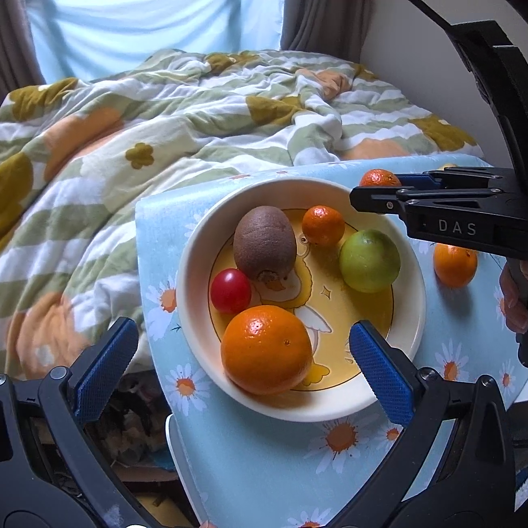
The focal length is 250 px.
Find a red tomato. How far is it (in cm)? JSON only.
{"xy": [231, 286], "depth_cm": 17.5}
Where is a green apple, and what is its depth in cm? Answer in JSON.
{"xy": [369, 257], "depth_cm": 16.6}
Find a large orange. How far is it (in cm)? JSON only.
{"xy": [265, 349], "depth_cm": 13.0}
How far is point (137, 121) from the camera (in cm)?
59.2
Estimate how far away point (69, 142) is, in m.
0.47
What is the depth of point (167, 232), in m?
0.23
